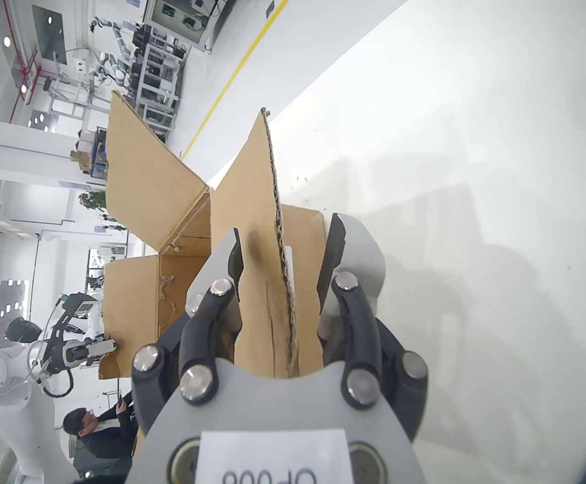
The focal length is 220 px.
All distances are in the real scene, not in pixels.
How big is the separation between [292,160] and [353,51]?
0.167 m

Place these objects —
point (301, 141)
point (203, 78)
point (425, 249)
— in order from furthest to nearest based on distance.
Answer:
point (203, 78) → point (301, 141) → point (425, 249)

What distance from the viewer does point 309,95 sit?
34.1cm

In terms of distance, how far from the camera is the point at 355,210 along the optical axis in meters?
0.264

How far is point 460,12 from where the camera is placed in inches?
6.95

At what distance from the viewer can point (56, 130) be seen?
4.631 meters

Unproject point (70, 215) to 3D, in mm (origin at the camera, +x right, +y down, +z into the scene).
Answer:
(-5325, -452, 5261)

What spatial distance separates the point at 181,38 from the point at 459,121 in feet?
12.615

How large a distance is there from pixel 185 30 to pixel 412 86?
147.27 inches

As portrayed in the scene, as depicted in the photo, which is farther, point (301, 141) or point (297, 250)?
point (301, 141)

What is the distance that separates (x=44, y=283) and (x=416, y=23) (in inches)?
299.72

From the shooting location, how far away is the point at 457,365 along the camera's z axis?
17.2 centimetres

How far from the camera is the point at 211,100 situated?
2.695 m

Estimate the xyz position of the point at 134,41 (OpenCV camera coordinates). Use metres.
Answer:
(-2.945, -3.790, 4.050)

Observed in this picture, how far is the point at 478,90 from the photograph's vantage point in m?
0.169

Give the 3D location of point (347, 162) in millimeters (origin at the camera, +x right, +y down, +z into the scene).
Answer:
(80, -89, 277)

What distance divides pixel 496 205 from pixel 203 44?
12.462 ft

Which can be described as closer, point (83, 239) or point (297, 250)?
point (297, 250)

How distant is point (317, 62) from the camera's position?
1.245 meters

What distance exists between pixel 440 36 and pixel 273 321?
0.296 metres

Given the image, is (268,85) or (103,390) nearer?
(268,85)

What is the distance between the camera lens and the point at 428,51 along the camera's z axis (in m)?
0.201

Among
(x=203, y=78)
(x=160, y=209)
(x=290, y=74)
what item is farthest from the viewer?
(x=203, y=78)
